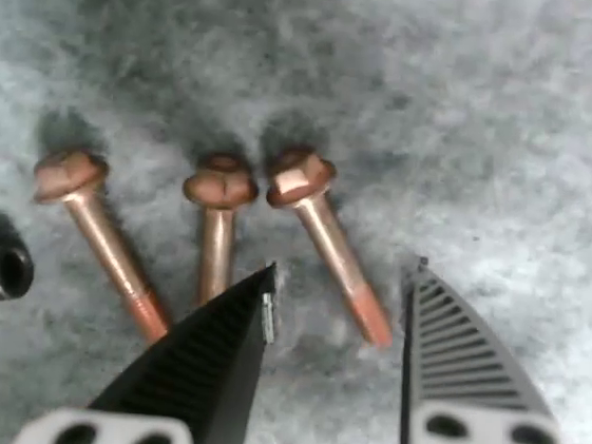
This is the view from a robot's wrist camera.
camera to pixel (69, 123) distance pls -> Depth: 12.4 cm.
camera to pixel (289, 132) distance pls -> Depth: 12.7 cm.
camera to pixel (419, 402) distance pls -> Depth: 8.4 cm.
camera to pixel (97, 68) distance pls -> Depth: 11.8 cm.
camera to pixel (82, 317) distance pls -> Depth: 15.2 cm.
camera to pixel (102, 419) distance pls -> Depth: 7.5 cm.
